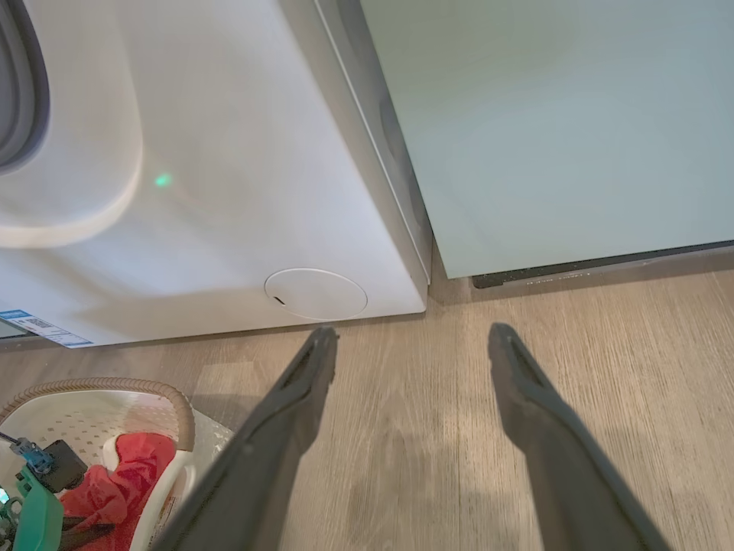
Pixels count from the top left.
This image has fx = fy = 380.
Depth check: which is nearer the camera, point (402, 392) or point (381, 201)?
a) point (381, 201)
b) point (402, 392)
a) point (381, 201)
Depth check: which is nearer the camera, point (358, 469) or point (569, 426)?
a) point (569, 426)
b) point (358, 469)
a) point (569, 426)
Is distance camera to the washing machine at (226, 192) smaller than 40 cm?
a) Yes
b) No
a) Yes
From this vantage point, how far off is the wood floor at (684, 382)?
a) 32.1 cm
b) 84.4 cm
c) 52.1 cm
a) 32.1 cm
So how far is point (358, 469) from the wood floor at (684, 382)?
a) 67.9 cm
b) 16.7 cm
c) 33.7 cm
c) 33.7 cm
Estimate the camera's range to point (541, 236).
a) 15.2 cm
b) 31.5 cm
c) 65.4 cm
b) 31.5 cm
camera to point (51, 458) distance pls
a) 62.6 cm
b) 35.2 cm
b) 35.2 cm
